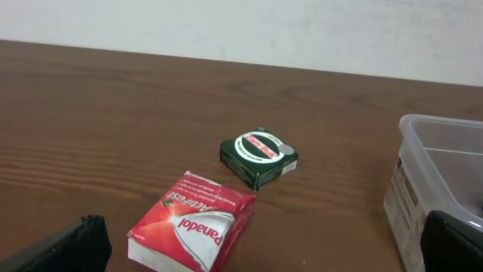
the dark green Zam-Buk ointment box at column 258, row 157, width
Roughly is fine. Answer in a sentence.
The physical width of the dark green Zam-Buk ointment box at column 258, row 157 comes out to 6 cm.
How far off is the dark green Zam-Buk ointment box at column 258, row 157 from the red box at column 184, row 235? Roughly is fine. Answer in a sentence.
The red box at column 184, row 235 and the dark green Zam-Buk ointment box at column 258, row 157 sit about 12 cm from each other.
How far is the dark green Zam-Buk ointment box at column 258, row 157 from where the picture was taken? Roughly is fine. Answer in a sentence.
The distance between the lens and the dark green Zam-Buk ointment box at column 258, row 157 is 35 cm.
